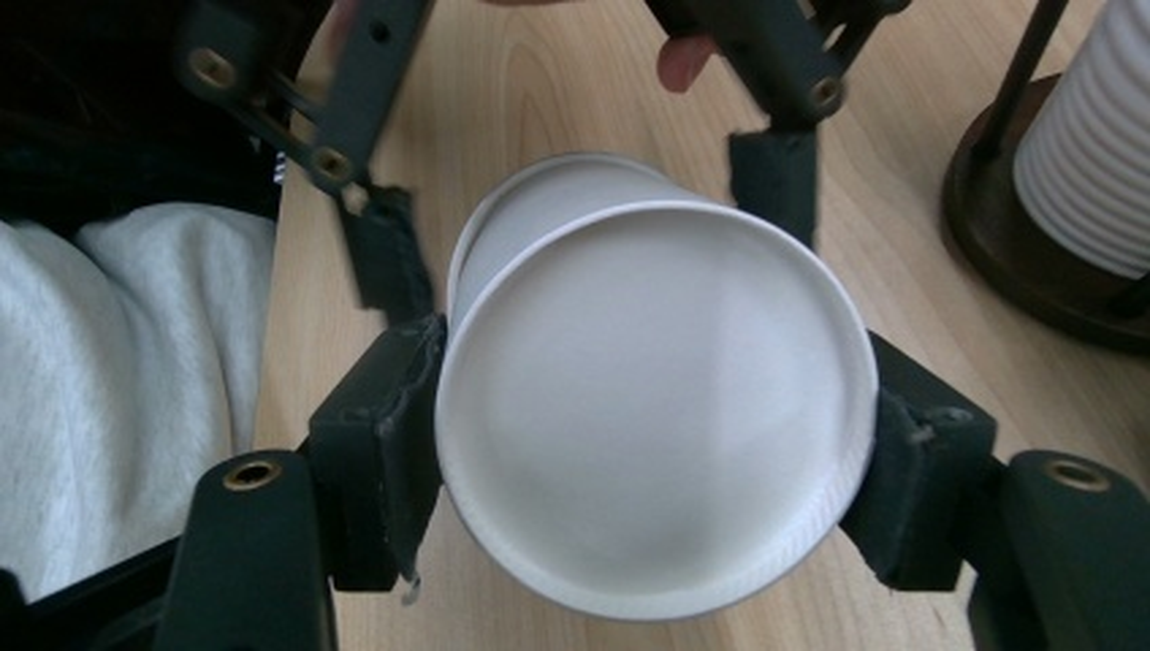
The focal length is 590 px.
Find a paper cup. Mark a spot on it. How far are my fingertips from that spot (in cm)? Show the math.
Where the fingertips would meet: at (620, 359), depth ≈ 11.2 cm
Paper cup: at (660, 383), depth ≈ 7.4 cm
Forward = object depth - fingertip depth = 7.4 - 11.2 = -3.8 cm
Right of the fingertips ≈ 0.2 cm
Down from the fingertips ≈ 0.1 cm
Straight-line distance = √(forward² + right² + down²) = √((-3.8)² + 0.2² + 0.1²) = 3.8 cm
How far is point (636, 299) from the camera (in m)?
0.071
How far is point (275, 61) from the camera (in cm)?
10.3
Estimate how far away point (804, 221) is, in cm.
12.6
